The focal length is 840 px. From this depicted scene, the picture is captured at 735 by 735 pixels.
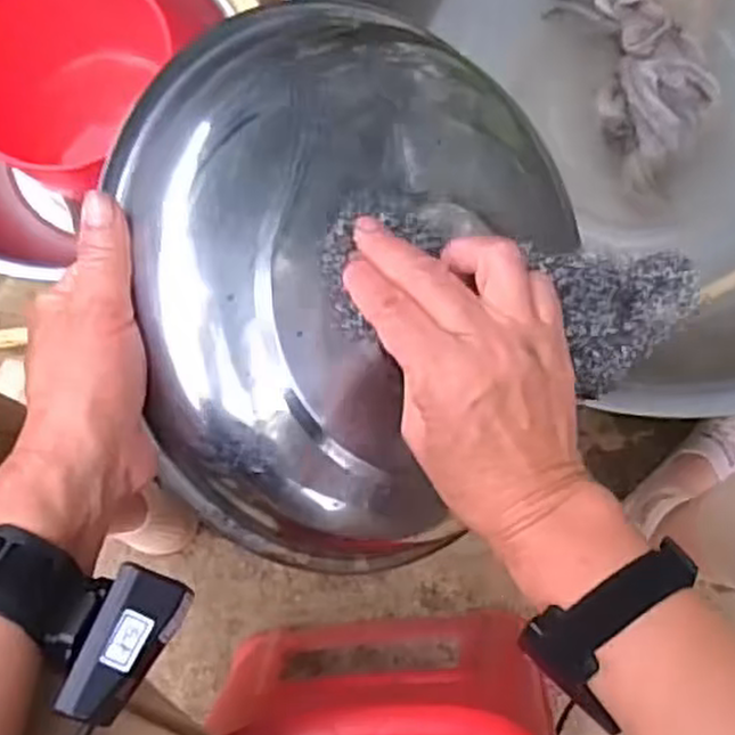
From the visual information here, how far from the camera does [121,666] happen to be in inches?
14.49

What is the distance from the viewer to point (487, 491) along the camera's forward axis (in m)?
0.369

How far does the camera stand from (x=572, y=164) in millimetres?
903

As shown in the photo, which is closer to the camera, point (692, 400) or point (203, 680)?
point (692, 400)

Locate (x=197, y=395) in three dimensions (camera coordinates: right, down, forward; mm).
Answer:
(-83, 16, 435)

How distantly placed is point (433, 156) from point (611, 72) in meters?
0.455

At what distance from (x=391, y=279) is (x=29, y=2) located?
619mm

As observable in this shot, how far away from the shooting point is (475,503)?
0.372 meters

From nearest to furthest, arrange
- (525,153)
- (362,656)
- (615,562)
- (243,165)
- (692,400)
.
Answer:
(615,562) < (243,165) < (525,153) < (692,400) < (362,656)

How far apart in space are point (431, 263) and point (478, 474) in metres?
0.098

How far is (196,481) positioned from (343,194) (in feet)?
0.550

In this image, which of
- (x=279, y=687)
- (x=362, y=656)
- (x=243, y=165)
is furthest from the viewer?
(x=362, y=656)

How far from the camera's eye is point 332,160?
0.443 metres

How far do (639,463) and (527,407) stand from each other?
20.95 inches

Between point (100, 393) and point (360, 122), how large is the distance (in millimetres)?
191

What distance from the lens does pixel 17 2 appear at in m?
0.860

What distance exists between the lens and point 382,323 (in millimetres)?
391

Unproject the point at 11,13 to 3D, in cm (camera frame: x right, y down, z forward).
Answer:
(-31.3, -31.1, 86.1)

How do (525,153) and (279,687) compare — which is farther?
(279,687)

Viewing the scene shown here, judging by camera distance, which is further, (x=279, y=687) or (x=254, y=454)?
(x=279, y=687)

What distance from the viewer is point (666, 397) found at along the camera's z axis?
2.492 feet

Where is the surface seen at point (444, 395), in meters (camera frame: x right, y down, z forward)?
(0.034, 0.013, 0.366)

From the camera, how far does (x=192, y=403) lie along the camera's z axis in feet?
1.400
